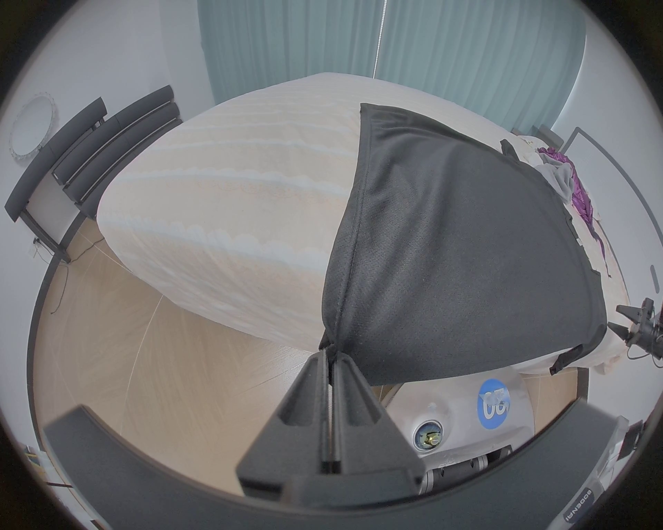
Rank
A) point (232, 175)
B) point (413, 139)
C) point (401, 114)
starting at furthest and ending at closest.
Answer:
1. point (401, 114)
2. point (413, 139)
3. point (232, 175)

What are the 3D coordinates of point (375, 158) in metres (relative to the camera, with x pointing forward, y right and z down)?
(0.189, 0.052, -0.126)

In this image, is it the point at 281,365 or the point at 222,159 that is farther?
the point at 281,365

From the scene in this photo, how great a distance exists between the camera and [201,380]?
0.40 m

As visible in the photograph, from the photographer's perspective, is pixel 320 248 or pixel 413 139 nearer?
pixel 320 248

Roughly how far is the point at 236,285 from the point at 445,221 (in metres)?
0.22

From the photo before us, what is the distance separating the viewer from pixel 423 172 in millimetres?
185

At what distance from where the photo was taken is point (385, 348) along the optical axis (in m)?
0.12

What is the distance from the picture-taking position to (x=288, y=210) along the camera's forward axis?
0.486ft

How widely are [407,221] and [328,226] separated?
7.0cm

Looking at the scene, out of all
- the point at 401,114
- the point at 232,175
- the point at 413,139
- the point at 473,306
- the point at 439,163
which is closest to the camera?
the point at 473,306

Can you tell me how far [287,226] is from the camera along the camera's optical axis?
0.466ft

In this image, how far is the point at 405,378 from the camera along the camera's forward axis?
12.2cm

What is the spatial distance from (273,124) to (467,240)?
1.062 ft

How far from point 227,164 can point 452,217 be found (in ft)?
0.83

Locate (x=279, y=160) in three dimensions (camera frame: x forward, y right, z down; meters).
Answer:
(0.180, -0.058, -0.118)

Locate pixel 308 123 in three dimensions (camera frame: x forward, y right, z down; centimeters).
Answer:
(24.5, -3.8, -23.3)

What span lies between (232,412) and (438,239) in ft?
2.00

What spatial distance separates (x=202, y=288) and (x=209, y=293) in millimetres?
13

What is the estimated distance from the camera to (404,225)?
0.476 feet

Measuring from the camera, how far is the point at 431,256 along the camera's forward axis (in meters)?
0.14

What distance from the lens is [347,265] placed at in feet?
0.42

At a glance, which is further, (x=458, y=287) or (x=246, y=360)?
(x=246, y=360)
